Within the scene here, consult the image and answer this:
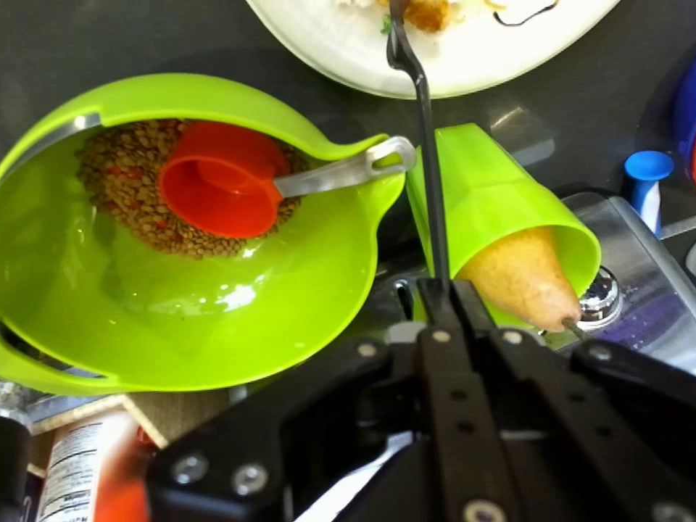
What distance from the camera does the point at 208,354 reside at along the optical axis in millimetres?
324

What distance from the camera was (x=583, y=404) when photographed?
3.74 inches

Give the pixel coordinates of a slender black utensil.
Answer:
(431, 173)

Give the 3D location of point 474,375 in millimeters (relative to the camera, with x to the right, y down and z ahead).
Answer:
(25, 23, 104)

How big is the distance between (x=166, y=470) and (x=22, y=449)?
258mm

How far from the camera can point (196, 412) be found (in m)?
0.39

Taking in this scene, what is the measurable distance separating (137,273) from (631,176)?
33.6 centimetres

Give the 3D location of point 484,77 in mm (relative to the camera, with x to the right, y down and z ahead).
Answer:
(74, -99, 288)

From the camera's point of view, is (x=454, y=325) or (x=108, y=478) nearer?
(x=454, y=325)

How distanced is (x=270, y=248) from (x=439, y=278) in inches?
6.97

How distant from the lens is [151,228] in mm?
325

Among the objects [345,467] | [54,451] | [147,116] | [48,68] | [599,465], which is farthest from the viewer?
[54,451]

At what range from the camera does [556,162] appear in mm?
367

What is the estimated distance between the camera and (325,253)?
1.016 ft

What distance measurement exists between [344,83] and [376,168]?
6.2cm

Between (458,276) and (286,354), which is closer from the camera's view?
(458,276)

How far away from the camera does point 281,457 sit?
0.09 meters

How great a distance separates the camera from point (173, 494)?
0.260ft
